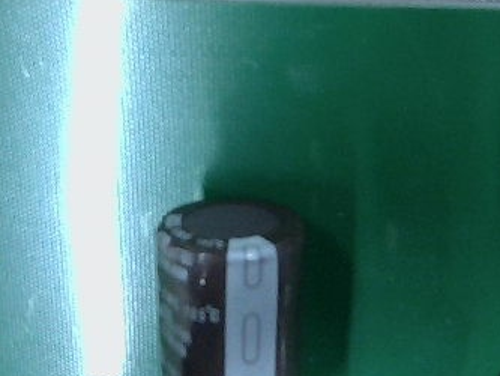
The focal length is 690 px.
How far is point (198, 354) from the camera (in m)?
0.138
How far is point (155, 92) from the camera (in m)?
0.153
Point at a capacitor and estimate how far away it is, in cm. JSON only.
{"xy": [230, 254], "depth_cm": 13.2}
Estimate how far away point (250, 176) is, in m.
0.154
